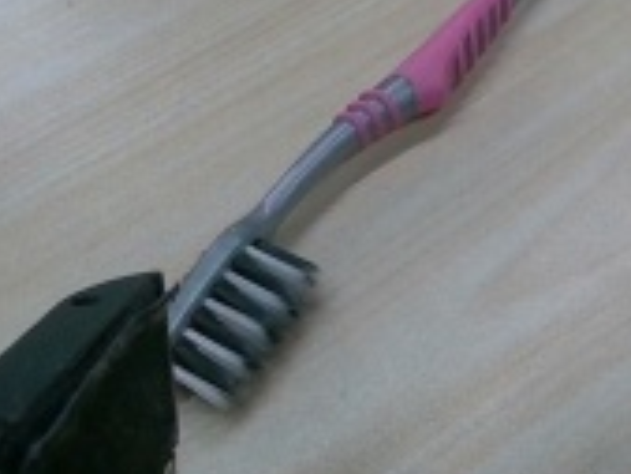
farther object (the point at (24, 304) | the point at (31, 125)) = the point at (31, 125)
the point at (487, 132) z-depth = 15.3 cm
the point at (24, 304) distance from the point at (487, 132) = 8.9 cm
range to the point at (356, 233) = 14.5 cm
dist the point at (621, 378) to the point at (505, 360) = 1.9 cm
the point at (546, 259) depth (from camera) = 13.7 cm
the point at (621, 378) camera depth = 12.4 cm
